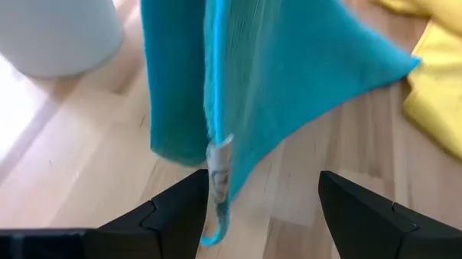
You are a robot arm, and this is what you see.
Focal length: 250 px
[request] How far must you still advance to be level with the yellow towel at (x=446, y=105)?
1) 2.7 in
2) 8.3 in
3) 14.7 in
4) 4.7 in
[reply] 4)
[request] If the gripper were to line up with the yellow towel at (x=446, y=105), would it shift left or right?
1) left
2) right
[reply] 2)
